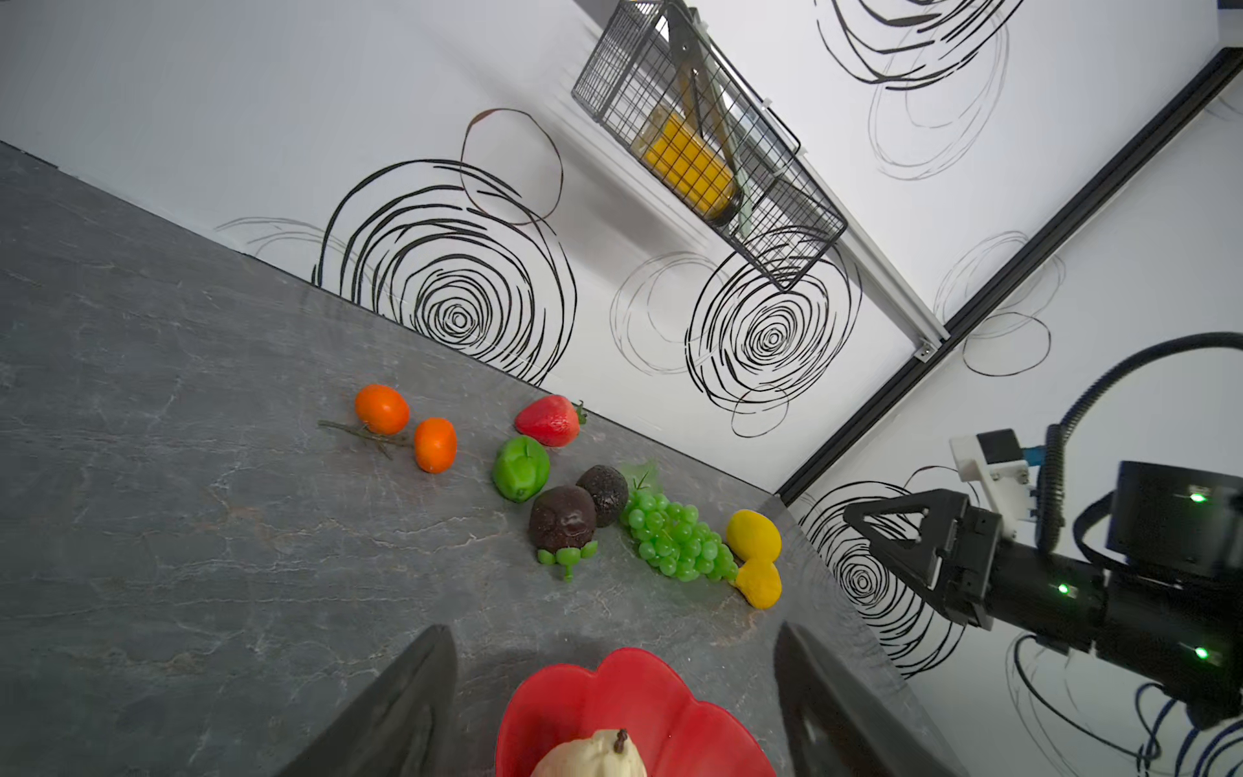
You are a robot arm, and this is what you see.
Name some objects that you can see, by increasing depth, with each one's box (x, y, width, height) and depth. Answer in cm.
- red bowl: [496, 648, 279, 129]; 29.9 cm
- orange tomato: [355, 385, 55, 50]; 35.1 cm
- yellow corn: [631, 106, 104, 114]; 36.1 cm
- orange tomato: [414, 418, 43, 56]; 36.2 cm
- dark avocado: [528, 486, 68, 67]; 36.7 cm
- green bell pepper: [493, 436, 57, 66]; 39.7 cm
- dark avocado: [577, 465, 52, 61]; 43.7 cm
- green grape bunch: [621, 493, 118, 89]; 47.2 cm
- red strawberry: [515, 396, 72, 51]; 49.9 cm
- yellow lemon: [734, 560, 48, 49]; 52.6 cm
- yellow lemon: [726, 510, 55, 52]; 58.5 cm

